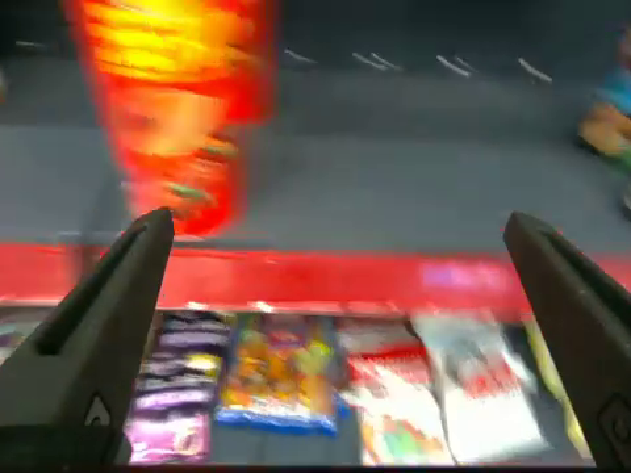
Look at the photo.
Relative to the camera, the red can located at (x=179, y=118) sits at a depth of 21.8 cm.
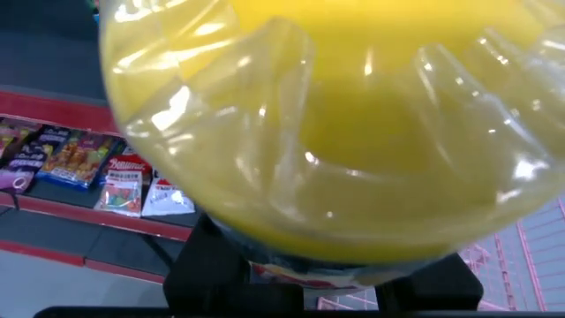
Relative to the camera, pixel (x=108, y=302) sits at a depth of 106.8 cm.
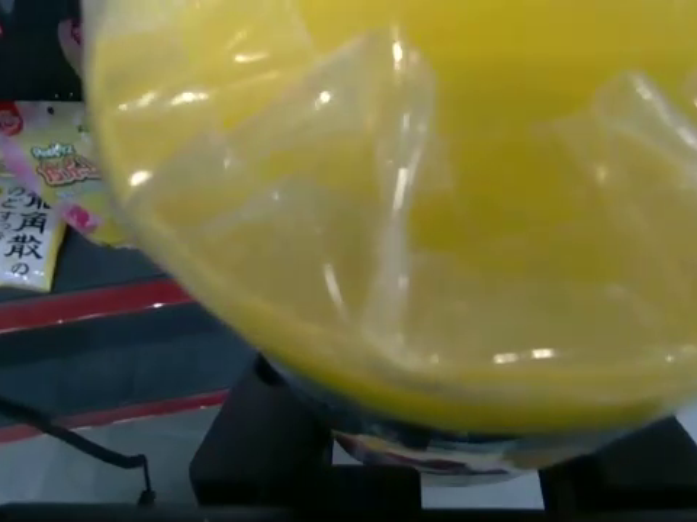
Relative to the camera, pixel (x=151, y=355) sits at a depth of 99.9 cm.
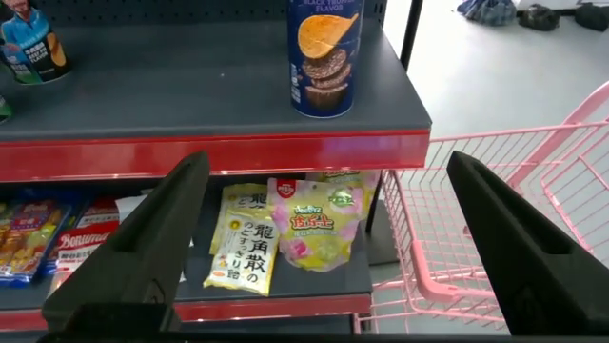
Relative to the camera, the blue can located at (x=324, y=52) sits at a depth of 26.2 cm.
